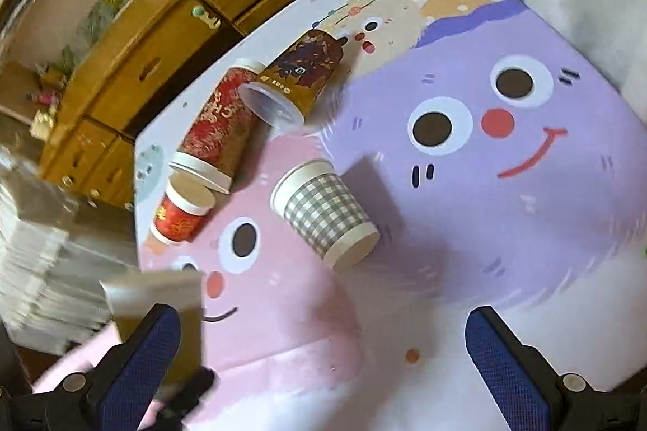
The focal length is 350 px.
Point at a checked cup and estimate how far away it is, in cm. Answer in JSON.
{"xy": [326, 214], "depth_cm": 32.6}
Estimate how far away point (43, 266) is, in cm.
124.0
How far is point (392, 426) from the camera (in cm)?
29.8
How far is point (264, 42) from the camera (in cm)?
57.8
